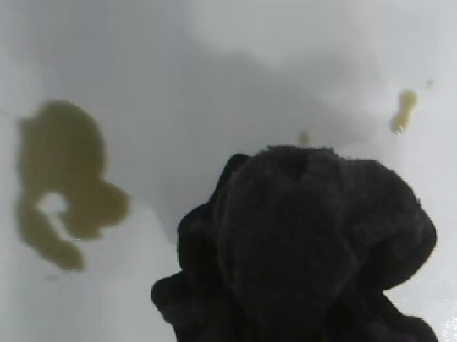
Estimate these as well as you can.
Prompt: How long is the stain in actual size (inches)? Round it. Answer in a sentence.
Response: The physical length of the stain comes to roughly 3 in.

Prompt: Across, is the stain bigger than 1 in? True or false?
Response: True

